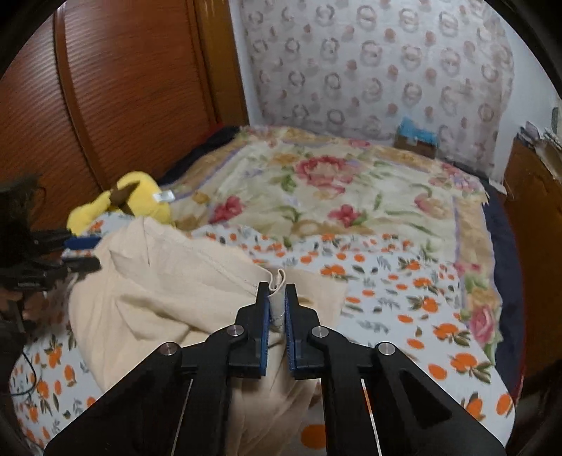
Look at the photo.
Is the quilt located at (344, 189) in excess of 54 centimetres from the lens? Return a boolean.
true
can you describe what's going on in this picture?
a black gripper is over a crumpled beige cloth on a bed with floral bedding, with a yellow object and brown wood panels off to the left.
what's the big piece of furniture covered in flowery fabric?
a bed
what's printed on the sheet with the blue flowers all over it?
the flowers are mostly orange, not blue
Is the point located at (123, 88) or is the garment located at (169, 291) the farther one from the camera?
the point located at (123, 88)
